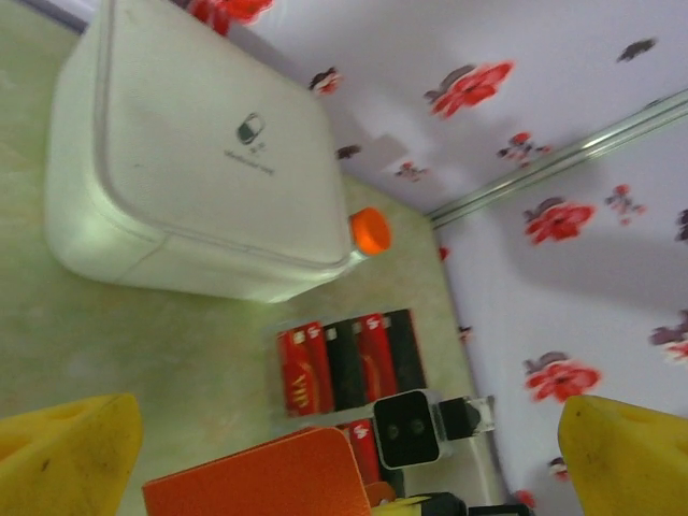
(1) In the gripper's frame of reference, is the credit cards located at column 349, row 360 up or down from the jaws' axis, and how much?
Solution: Down by 22.0 cm.
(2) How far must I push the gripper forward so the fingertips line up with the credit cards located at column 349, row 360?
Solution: 24.6 cm.
